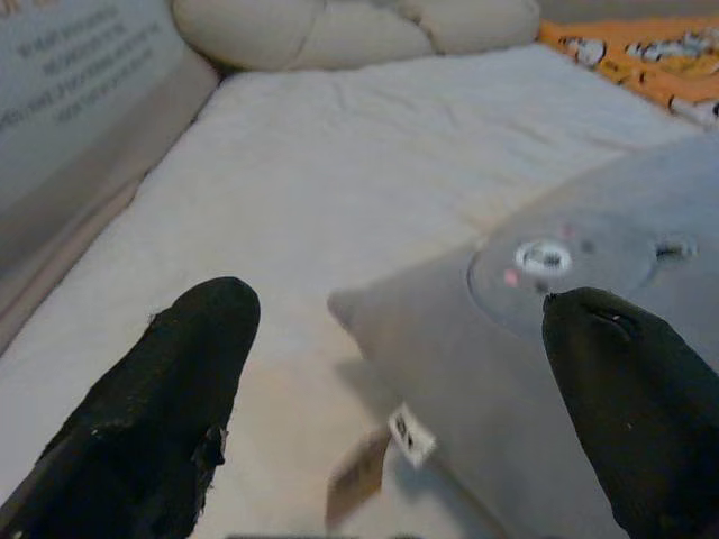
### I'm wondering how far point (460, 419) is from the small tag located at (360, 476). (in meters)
About 0.081 m.

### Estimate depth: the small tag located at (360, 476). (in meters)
0.244 m, roughly.

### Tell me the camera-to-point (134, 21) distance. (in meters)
That's 0.632 m.

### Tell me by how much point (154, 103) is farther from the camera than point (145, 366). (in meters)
Estimated 0.558 m.

